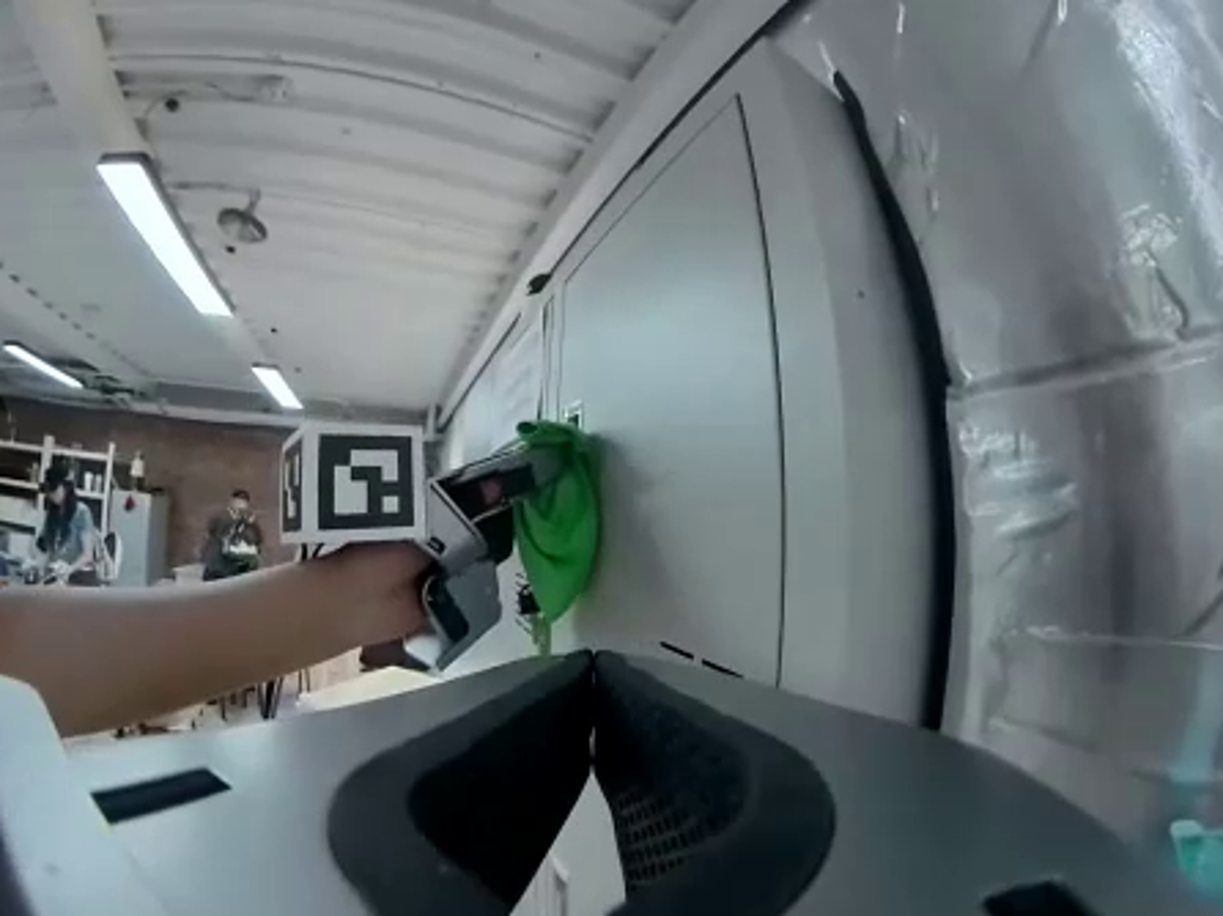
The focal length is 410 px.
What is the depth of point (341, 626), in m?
0.21
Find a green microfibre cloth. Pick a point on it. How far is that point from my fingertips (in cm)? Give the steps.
Where the fingertips would meet: at (574, 652), depth ≈ 10.7 cm
Green microfibre cloth: at (555, 519), depth ≈ 31.2 cm
Forward = object depth − fingertip depth = 31.2 − 10.7 = 20.5 cm
Right of the fingertips ≈ -2.7 cm
Down from the fingertips ≈ -0.5 cm
Total distance = √(forward² + right² + down²) = √(20.5² + (-2.7)² + (-0.5)²) = 20.7 cm
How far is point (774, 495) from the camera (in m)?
0.17
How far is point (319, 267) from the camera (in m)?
2.02
